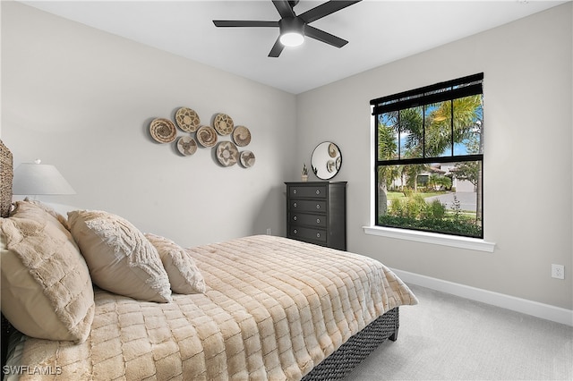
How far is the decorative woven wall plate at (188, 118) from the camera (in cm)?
319.1
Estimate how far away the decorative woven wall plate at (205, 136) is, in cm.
335.2
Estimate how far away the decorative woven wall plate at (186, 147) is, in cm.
320.3
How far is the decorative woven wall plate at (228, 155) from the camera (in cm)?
357.2
